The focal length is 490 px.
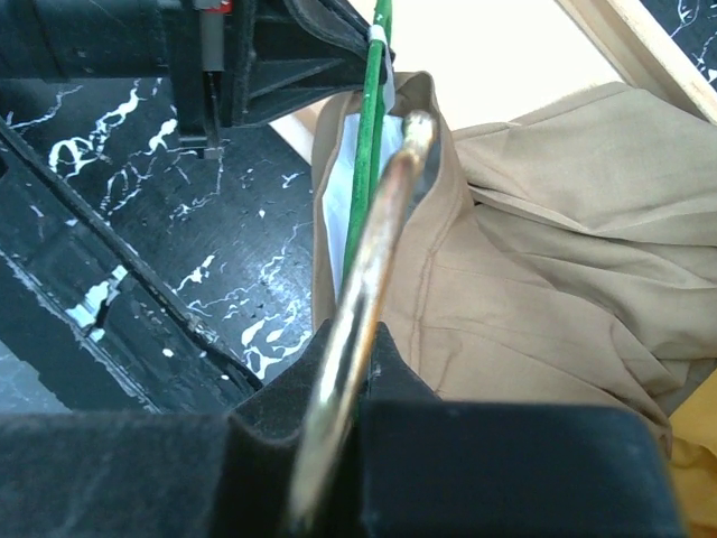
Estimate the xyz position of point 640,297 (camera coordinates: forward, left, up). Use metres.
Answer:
(0.337, -0.202, -0.021)

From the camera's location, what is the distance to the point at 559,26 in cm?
36.3

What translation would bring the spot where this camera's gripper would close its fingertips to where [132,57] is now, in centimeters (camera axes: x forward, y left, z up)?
(1.3, 7.3, 8.8)

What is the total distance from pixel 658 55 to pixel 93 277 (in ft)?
1.488

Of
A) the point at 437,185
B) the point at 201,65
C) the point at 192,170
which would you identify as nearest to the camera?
the point at 201,65

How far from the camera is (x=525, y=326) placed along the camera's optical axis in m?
0.326

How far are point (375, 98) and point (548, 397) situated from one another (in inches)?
9.46

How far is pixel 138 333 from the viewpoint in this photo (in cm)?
40.6

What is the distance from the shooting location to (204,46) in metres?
0.155

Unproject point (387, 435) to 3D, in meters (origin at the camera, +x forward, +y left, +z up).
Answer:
(0.033, -0.002, -0.011)

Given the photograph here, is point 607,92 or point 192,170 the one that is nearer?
point 607,92

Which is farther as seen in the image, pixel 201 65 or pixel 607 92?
pixel 607 92

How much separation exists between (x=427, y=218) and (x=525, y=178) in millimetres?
90

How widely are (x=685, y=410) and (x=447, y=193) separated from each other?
0.868 feet

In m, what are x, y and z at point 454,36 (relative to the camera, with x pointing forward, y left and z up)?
(0.366, -0.073, 0.177)

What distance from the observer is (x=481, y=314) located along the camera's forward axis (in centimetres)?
32.8

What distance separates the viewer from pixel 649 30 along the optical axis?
320mm

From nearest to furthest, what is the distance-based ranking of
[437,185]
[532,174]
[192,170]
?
[437,185] → [532,174] → [192,170]

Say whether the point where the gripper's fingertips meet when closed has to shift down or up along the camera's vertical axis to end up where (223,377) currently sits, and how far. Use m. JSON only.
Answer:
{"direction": "down", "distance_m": 0.071}

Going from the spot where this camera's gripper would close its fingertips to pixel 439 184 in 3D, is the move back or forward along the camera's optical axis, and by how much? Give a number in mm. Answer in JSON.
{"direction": "forward", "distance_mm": 165}

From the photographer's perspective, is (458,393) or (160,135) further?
(160,135)

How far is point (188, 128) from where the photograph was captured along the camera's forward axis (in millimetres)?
188

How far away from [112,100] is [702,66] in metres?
0.464

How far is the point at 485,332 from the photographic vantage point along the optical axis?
0.328 metres

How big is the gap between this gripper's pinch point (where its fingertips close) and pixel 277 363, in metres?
0.272

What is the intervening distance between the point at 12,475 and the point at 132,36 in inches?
6.25

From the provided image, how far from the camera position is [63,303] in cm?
40.3
